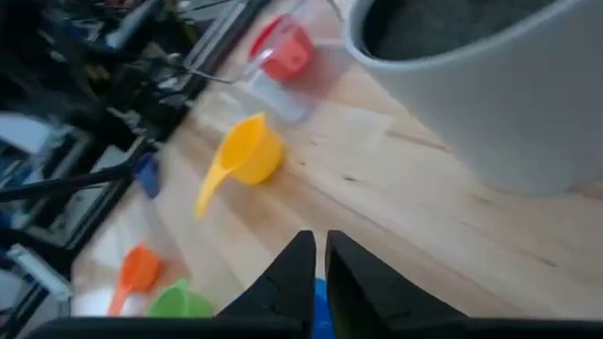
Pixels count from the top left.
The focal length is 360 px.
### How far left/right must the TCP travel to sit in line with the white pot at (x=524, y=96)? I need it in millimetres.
Right by 88 millimetres.

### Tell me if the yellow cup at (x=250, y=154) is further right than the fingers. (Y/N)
N.

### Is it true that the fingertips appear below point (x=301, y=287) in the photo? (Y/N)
N.

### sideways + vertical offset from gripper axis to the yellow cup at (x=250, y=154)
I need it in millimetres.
Left by 52 millimetres, then down by 52 millimetres.

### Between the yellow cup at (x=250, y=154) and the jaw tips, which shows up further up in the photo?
The yellow cup at (x=250, y=154).

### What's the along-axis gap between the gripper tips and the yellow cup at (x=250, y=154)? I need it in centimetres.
28.8 centimetres.

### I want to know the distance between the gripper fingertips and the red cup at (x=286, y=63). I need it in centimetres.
43.1 centimetres.

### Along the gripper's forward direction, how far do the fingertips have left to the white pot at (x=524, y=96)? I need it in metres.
0.057 metres.

